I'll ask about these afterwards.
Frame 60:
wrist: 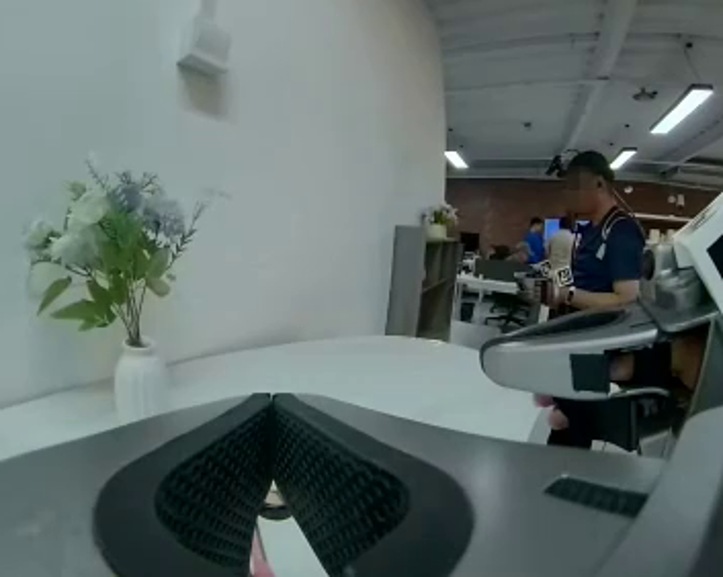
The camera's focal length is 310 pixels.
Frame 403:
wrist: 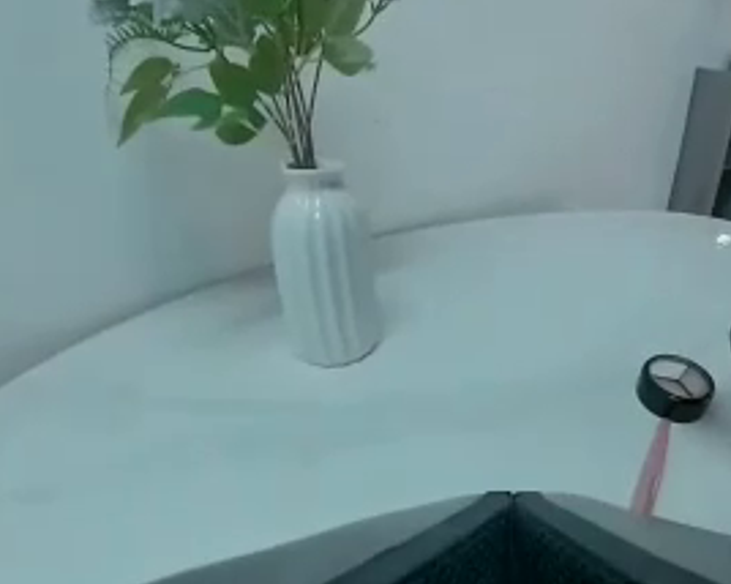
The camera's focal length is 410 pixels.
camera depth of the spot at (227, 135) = 24.7 cm
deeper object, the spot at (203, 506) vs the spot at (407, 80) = The spot at (407, 80)
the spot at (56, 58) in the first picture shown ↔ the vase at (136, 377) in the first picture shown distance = 42.8 cm
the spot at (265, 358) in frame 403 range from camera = 29.4 cm
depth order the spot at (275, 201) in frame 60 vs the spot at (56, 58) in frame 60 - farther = The spot at (275, 201) in frame 60
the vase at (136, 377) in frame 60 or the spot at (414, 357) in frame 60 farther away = The spot at (414, 357) in frame 60
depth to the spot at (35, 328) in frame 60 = 26.2 cm
